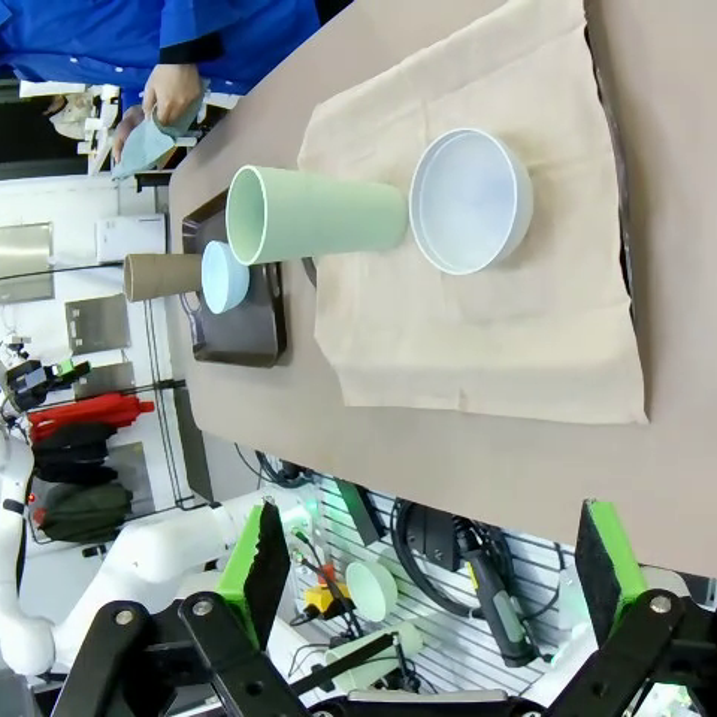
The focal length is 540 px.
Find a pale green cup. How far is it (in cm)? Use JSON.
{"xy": [314, 212], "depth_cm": 44.4}
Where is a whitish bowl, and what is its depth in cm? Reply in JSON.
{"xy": [471, 199], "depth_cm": 45.1}
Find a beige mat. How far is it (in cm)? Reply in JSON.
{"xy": [538, 344], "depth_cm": 41.7}
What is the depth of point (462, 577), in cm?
77.6
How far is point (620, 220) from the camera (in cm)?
33.4
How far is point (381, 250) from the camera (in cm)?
55.8
